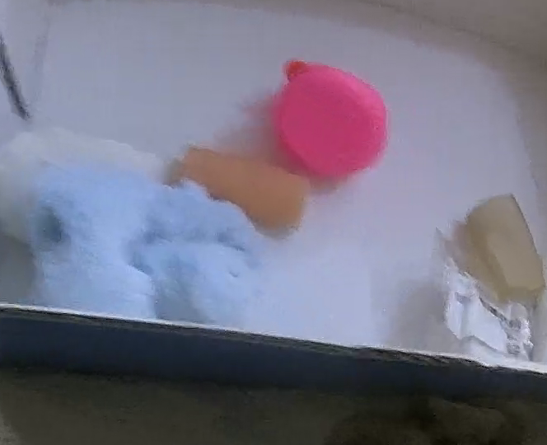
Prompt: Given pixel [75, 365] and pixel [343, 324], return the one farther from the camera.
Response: pixel [343, 324]

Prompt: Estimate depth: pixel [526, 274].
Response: 21 cm

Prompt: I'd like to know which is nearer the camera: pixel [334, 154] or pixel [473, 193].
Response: pixel [334, 154]

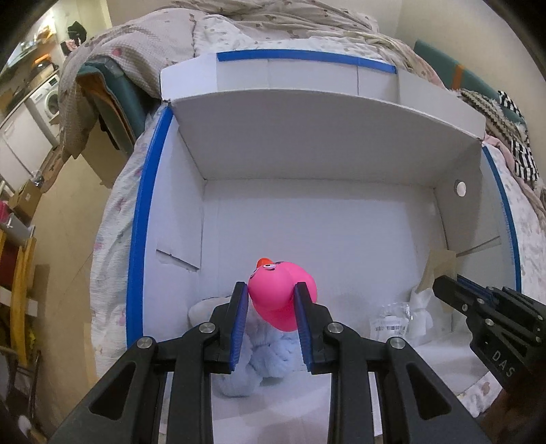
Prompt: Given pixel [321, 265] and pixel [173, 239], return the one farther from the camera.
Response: pixel [321, 265]

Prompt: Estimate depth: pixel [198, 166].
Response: 21 cm

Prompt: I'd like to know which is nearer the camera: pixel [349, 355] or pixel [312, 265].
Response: pixel [349, 355]

